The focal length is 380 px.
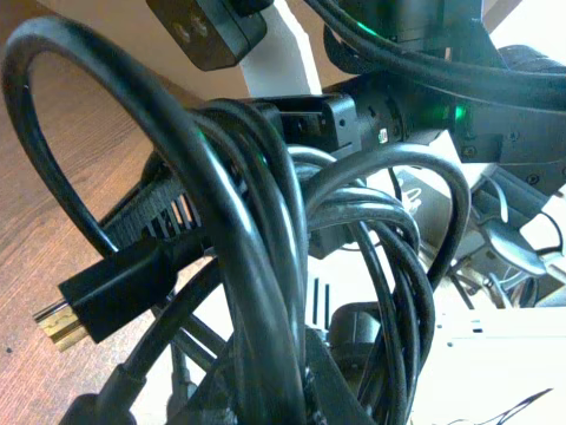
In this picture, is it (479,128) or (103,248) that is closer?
(103,248)

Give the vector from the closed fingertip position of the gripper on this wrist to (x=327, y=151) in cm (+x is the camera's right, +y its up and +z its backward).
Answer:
(2.0, 6.0, -7.1)

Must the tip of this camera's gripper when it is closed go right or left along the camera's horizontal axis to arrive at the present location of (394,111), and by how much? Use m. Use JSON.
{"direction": "right", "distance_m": 0.062}

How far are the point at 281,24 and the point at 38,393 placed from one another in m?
0.35

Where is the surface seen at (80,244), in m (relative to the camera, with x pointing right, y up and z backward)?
(-0.230, -0.037, -0.434)

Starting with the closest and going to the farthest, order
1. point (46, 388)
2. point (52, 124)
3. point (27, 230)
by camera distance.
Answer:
point (46, 388), point (27, 230), point (52, 124)

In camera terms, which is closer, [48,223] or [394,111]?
[394,111]

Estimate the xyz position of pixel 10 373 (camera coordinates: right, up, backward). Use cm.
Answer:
(-23.0, -13.5, -31.8)

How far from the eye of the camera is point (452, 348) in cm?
32.0

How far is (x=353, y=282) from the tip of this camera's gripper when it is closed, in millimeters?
584

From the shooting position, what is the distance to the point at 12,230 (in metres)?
0.40

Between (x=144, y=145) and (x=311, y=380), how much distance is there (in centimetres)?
60.4

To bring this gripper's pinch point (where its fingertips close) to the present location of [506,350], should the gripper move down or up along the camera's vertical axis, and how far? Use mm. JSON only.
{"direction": "down", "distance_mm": 79}

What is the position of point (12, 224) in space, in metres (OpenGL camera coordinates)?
(-0.290, -0.013, -0.406)

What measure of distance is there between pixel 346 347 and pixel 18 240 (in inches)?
13.83

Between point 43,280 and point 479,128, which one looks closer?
point 479,128

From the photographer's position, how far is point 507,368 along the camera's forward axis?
31.8 centimetres

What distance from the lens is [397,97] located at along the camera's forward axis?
210 millimetres

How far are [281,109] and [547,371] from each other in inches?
12.29

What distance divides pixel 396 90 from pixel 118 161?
462 mm

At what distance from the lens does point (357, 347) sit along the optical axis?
0.33 metres

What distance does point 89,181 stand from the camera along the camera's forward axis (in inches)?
19.79

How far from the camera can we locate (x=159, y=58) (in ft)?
2.53

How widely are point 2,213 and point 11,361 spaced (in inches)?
6.64

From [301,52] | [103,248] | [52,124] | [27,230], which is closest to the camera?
[103,248]

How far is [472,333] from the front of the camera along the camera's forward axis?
1.040 feet

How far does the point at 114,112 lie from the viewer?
0.63 meters
